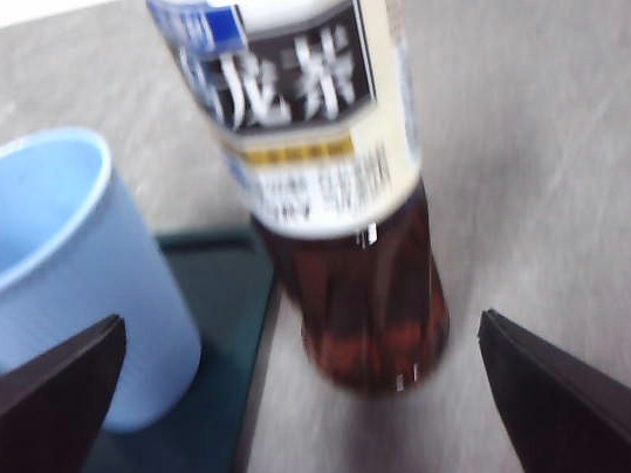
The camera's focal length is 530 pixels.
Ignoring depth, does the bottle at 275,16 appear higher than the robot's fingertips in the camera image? Yes.
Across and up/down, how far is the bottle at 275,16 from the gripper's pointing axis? It's 0.6 centimeters left and 6.9 centimeters up.
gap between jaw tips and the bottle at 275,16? Distance is 7.0 centimeters.
